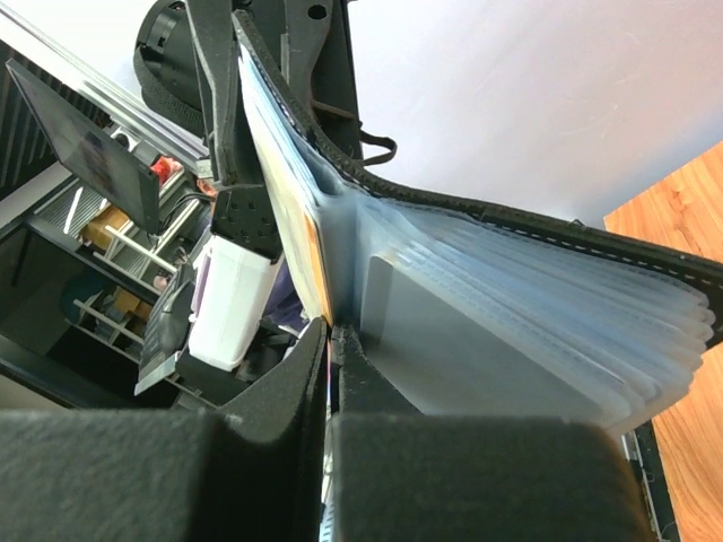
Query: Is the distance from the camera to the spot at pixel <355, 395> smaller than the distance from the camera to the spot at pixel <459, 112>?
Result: yep
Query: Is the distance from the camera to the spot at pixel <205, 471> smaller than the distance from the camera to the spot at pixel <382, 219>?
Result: yep
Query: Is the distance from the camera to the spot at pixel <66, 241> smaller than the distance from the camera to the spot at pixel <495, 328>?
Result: nope
